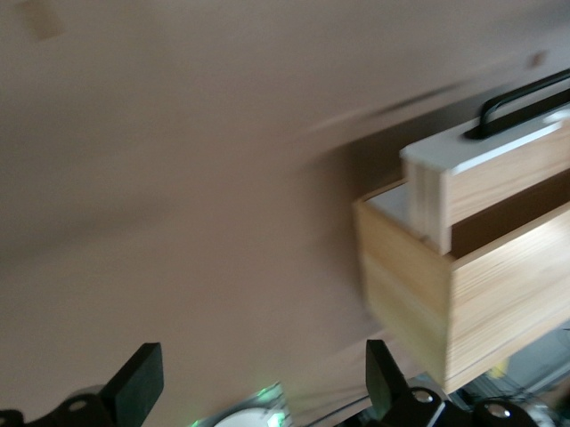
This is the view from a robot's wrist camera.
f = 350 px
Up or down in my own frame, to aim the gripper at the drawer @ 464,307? down
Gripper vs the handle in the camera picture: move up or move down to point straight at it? up
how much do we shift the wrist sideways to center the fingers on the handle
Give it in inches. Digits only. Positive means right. +8.8
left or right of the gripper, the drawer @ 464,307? right
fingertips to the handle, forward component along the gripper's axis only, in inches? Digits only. 8.5
